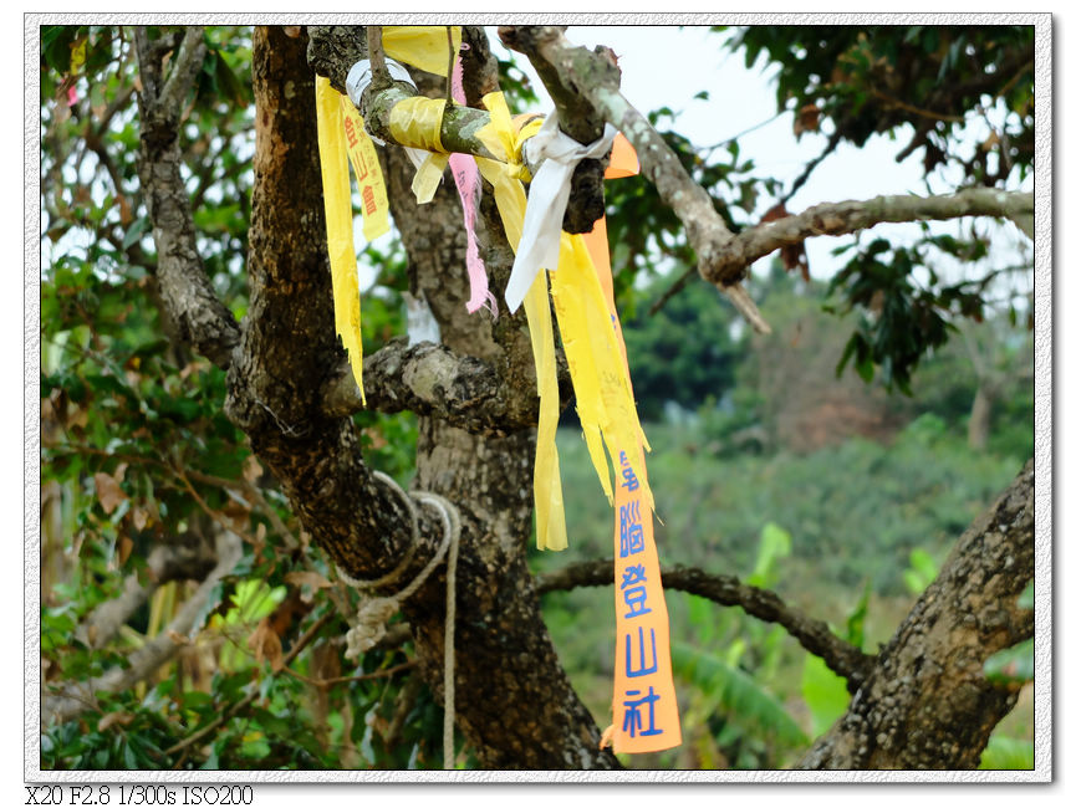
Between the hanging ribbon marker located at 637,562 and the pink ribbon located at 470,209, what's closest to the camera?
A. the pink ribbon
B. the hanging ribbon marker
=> A
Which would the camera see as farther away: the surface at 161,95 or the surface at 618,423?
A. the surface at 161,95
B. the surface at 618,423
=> A
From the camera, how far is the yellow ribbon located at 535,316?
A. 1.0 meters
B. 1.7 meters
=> A
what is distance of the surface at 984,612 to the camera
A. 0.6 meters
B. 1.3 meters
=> B
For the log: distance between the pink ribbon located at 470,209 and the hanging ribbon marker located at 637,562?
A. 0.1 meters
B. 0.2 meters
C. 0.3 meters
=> C
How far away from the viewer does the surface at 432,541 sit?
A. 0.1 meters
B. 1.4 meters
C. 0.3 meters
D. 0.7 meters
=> B
